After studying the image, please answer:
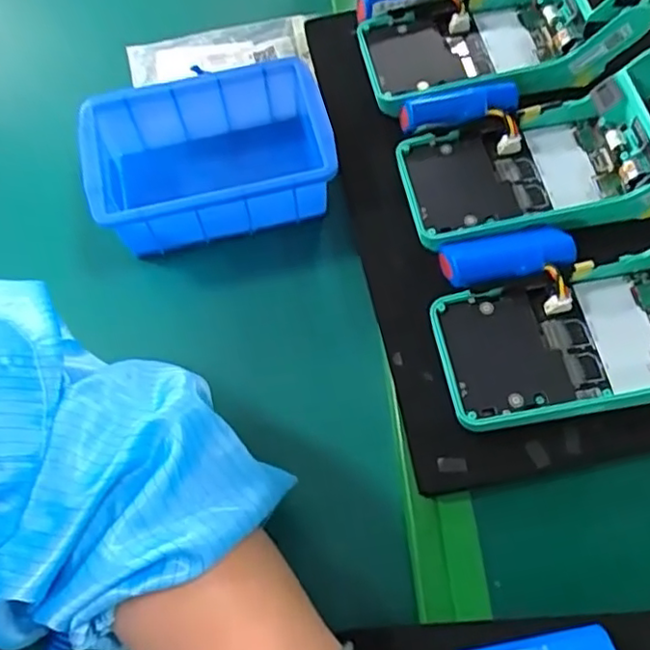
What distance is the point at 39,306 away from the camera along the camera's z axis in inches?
11.35

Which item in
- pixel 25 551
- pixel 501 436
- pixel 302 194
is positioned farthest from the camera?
pixel 302 194

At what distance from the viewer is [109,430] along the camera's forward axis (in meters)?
0.27

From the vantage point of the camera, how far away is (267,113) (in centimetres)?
43.0

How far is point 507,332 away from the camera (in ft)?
1.11

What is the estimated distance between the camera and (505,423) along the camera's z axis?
32.1cm

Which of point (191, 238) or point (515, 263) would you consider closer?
point (515, 263)

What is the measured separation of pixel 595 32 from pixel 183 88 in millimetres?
249

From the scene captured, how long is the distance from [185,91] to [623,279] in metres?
0.28

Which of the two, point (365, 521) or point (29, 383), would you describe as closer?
point (29, 383)

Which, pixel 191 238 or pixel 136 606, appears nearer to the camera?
pixel 136 606

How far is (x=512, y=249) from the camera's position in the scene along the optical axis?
13.71 inches

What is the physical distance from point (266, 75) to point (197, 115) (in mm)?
51

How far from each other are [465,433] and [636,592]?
0.11 meters

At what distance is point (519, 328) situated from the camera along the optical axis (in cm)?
34.1

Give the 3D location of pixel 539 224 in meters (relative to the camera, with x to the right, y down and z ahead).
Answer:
(0.120, -0.056, 0.360)

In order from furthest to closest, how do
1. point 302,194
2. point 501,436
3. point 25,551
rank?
point 302,194 → point 501,436 → point 25,551

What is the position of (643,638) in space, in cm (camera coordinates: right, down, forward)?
(14.5, 14.2, 29.2)

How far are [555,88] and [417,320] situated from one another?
18.9 centimetres

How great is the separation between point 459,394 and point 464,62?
9.02 inches

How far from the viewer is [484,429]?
324 mm

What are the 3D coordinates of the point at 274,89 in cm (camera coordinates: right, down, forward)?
(-3.2, -15.1, 41.2)

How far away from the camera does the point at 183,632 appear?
0.25 m
